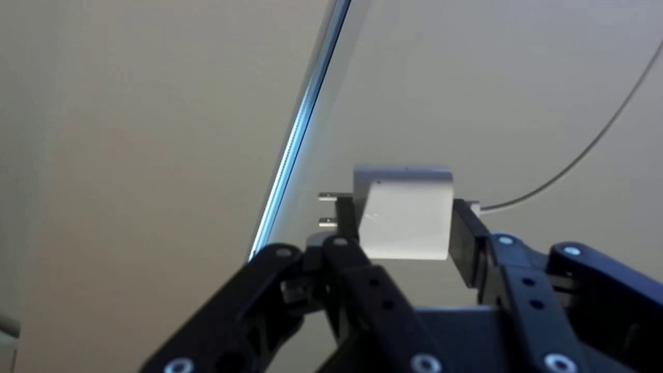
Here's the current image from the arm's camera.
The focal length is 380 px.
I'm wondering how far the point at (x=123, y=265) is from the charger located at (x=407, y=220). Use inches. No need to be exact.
31 inches
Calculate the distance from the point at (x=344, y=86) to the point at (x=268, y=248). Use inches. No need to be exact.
20 inches
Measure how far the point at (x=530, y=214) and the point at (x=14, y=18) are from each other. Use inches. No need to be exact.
35 inches
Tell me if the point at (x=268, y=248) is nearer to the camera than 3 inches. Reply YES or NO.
NO
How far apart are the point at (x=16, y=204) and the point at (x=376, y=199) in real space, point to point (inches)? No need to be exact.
34 inches
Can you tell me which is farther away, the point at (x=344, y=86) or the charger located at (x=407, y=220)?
the point at (x=344, y=86)
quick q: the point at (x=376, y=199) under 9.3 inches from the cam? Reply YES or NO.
YES
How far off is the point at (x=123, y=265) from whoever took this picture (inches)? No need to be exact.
30 inches
